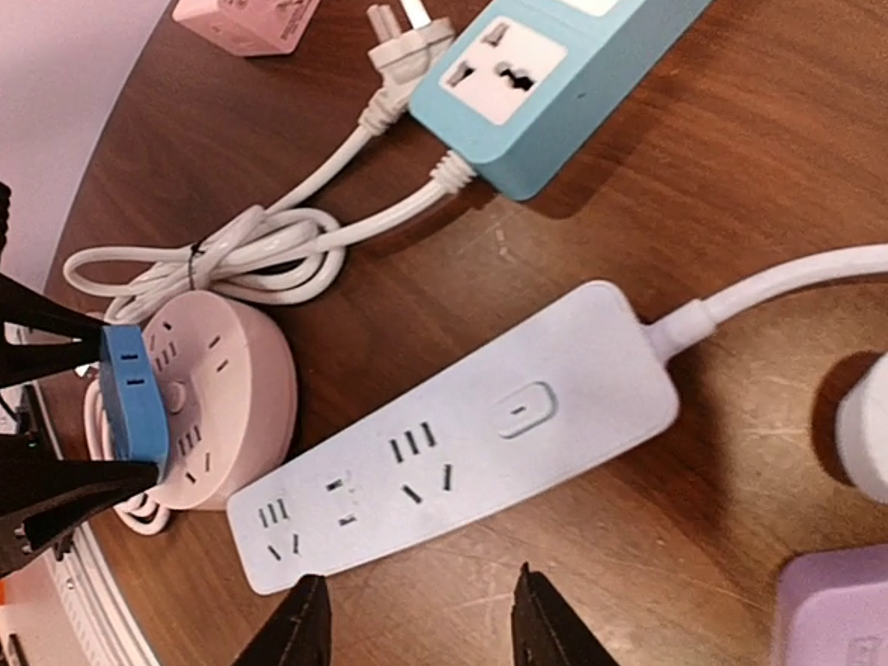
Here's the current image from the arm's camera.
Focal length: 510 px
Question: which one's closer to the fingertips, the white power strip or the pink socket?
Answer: white power strip

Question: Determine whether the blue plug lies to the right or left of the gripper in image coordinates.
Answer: left

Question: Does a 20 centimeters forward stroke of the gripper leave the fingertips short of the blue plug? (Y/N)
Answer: N

